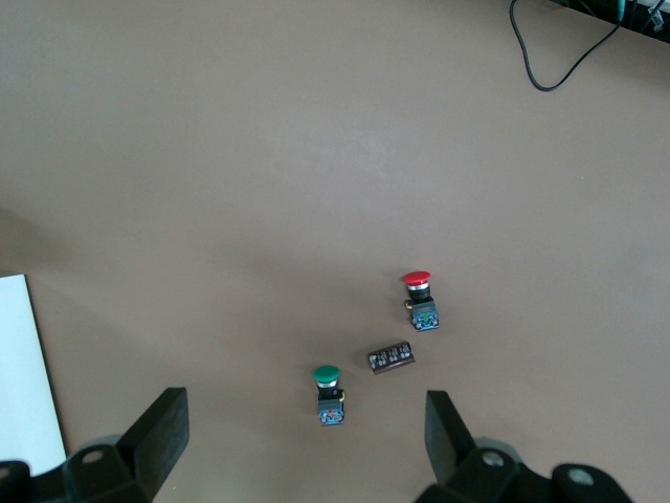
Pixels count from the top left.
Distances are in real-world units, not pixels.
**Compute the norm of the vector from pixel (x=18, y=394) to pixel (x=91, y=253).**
215 mm

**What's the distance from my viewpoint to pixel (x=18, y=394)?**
556 mm

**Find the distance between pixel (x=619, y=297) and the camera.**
568 mm

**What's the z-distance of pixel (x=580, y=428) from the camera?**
591 mm

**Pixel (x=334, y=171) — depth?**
567 mm

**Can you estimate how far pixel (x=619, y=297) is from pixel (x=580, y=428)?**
201 mm

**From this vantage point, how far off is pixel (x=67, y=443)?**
630 mm

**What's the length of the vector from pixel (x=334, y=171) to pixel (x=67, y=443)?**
593 mm

